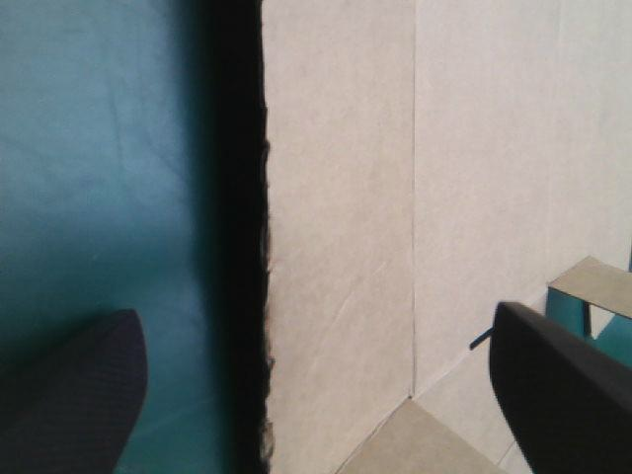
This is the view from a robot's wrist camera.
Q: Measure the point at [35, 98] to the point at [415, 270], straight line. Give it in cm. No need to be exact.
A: Somewhere around 17 cm.
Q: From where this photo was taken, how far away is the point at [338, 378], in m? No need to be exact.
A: It's roughly 0.19 m from the lens.
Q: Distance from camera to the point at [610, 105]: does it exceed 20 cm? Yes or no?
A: Yes
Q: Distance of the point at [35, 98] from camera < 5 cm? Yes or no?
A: No
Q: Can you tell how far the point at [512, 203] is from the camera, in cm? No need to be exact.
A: The camera is 31 cm from the point at [512, 203].
